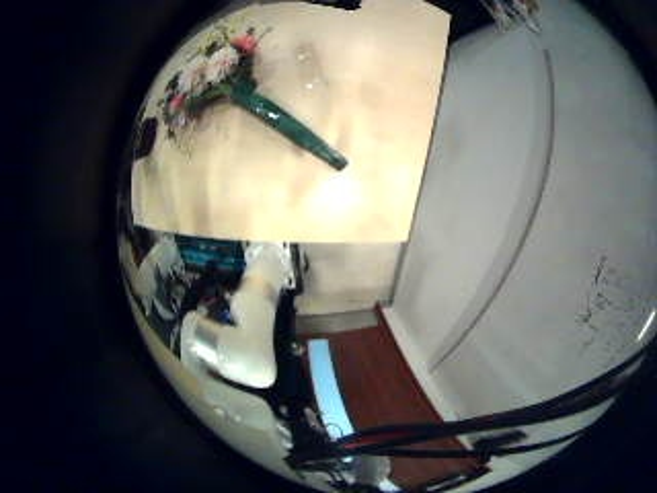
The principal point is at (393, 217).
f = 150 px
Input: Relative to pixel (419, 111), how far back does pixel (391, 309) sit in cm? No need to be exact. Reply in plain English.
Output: That's about 115 centimetres.
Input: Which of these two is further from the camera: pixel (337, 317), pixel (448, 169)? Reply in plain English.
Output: Probably pixel (337, 317).
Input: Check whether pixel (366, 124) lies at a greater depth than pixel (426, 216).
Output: No.
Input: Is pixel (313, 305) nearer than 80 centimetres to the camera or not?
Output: No.
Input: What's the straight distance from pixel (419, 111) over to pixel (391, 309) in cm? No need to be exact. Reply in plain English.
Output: Best guess: 166 centimetres.
